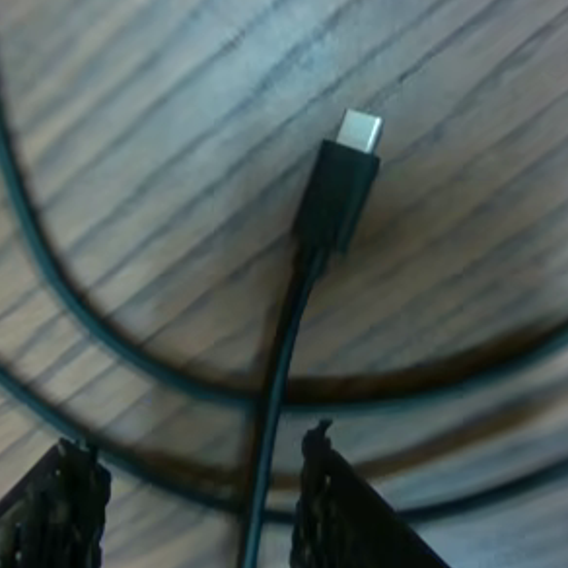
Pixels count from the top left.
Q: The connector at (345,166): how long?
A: 2.9 centimetres
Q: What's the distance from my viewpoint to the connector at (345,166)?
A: 12.4 centimetres
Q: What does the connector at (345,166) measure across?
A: 1.2 centimetres
